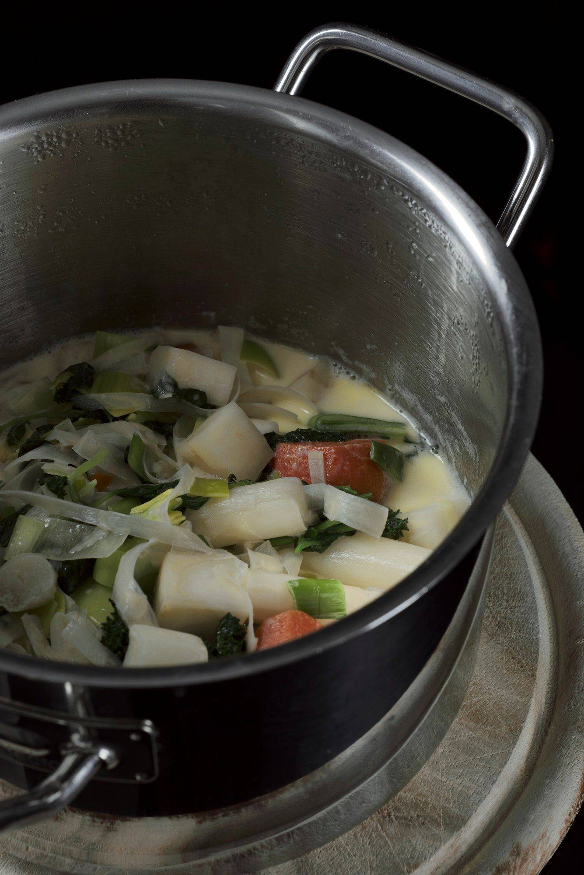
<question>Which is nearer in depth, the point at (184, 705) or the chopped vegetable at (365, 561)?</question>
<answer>The point at (184, 705)</answer>
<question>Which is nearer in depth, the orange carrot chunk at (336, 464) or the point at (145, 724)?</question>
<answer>The point at (145, 724)</answer>
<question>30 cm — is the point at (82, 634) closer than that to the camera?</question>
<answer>No</answer>
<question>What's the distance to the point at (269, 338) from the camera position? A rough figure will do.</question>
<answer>57 cm</answer>
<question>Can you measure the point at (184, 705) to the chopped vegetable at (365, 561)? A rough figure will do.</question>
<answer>14 cm</answer>
